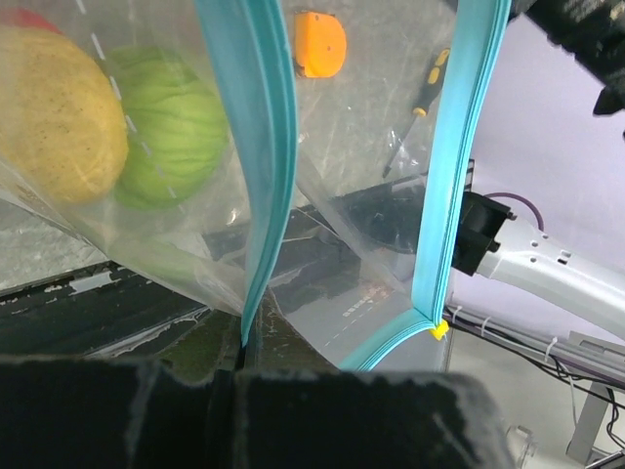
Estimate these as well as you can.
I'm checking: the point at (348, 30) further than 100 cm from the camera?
No.
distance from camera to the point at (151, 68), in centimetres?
22
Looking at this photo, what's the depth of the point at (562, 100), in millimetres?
665
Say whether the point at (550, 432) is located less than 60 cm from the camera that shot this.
No.
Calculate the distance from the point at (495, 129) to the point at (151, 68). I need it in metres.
0.66
